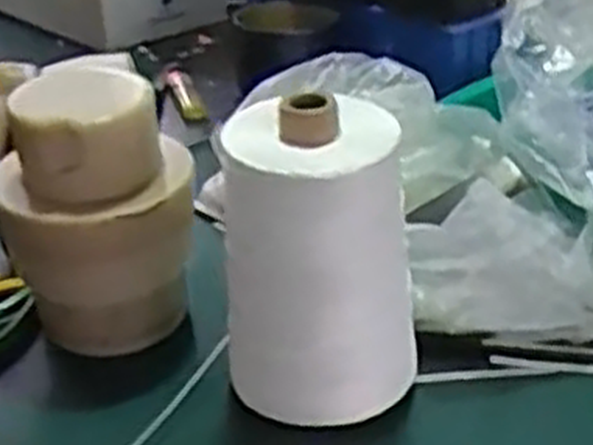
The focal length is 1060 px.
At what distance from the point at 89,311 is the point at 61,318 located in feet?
0.059

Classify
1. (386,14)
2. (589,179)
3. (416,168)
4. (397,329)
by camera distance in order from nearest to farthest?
1. (397,329)
2. (589,179)
3. (416,168)
4. (386,14)

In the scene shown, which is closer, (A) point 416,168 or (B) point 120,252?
(B) point 120,252

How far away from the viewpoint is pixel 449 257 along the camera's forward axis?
24.00 inches

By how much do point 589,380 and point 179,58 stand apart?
0.687m

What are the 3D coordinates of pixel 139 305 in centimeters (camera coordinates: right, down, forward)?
(-9.3, 5.0, 63.7)

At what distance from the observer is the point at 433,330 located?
64.4 centimetres

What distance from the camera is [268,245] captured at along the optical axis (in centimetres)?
54.6

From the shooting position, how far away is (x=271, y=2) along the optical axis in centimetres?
97.8

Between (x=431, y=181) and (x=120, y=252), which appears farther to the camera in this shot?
(x=431, y=181)

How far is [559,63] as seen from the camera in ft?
2.227

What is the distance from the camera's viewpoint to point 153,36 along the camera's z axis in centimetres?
120.1

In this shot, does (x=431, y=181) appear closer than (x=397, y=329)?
No

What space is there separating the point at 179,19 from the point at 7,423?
0.676 meters

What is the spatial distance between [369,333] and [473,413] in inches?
3.75

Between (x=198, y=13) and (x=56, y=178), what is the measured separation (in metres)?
0.644

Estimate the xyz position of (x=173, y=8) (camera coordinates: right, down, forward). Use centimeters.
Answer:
(-13.2, -23.1, 117.5)

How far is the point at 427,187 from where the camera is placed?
0.709 metres

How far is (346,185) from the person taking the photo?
1.675 feet

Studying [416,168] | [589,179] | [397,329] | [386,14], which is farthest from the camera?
[386,14]

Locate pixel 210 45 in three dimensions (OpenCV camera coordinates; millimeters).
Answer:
(-90, -187, 1146)

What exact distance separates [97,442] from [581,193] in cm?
30.7

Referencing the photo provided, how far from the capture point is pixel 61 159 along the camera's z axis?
58.6cm
